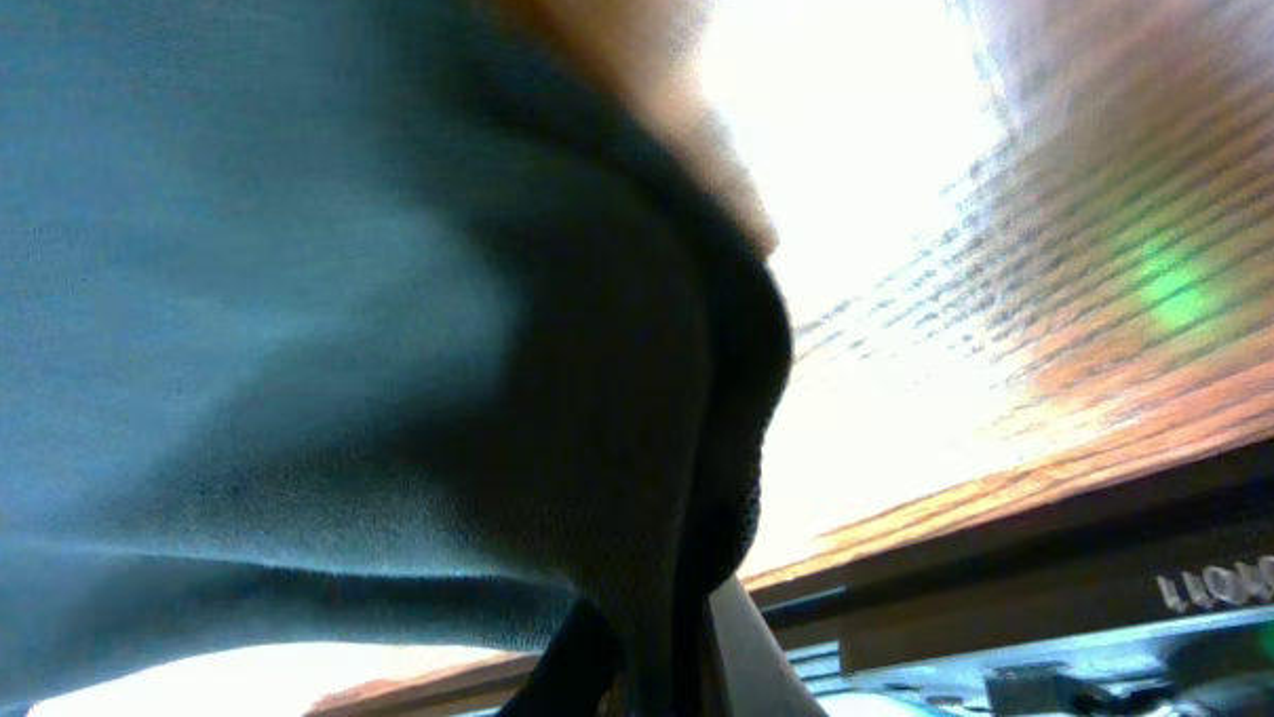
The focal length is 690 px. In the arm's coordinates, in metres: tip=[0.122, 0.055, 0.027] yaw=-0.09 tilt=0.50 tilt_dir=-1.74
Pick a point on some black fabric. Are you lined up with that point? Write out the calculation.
Black fabric: at (395, 338)
Going straight down, the gripper lands at: (671, 377)
Offset right in the picture ~ -0.044 m
Offset up in the picture ~ 0.009 m
Picture right, in the arm's axes = (cos(yaw), sin(yaw)) = (cos(-0.09), sin(-0.09)) = (0.996, -0.090)
Picture up, in the arm's axes = (-sin(yaw), cos(yaw)) = (0.090, 0.996)
Move = offset right * picture right + offset up * picture up = -0.044 * (0.996, -0.090) + 0.009 * (0.090, 0.996) = (-0.043, 0.013) m
Goal = tip + move = (0.122, 0.055) + (-0.043, 0.013) = (0.079, 0.068) m
Distance to move = sqrt((-0.043)**2 + 0.013**2) = 0.045 m
Lined up (within 0.02 m)? 0.045 >= 0.02, so no
